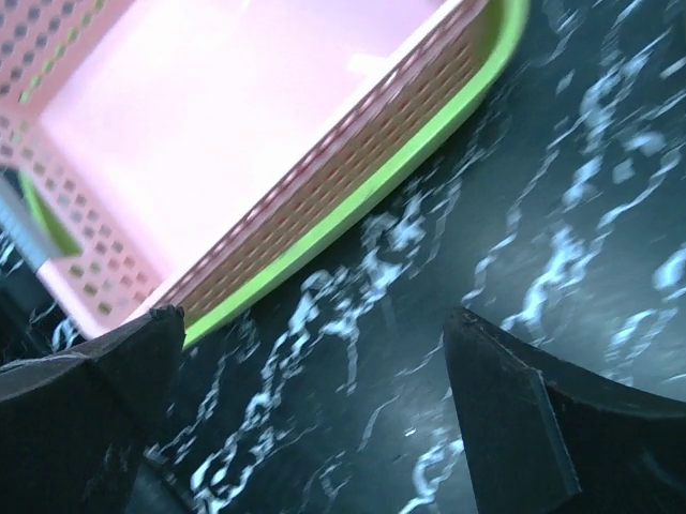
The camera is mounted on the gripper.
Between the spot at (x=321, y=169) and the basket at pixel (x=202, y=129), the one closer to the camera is the spot at (x=321, y=169).
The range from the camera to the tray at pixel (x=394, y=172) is 25.6 centimetres.
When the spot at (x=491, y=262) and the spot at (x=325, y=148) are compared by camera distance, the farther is the spot at (x=491, y=262).
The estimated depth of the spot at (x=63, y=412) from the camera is 8.1 centimetres.
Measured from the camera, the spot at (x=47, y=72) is 33.1 centimetres away.
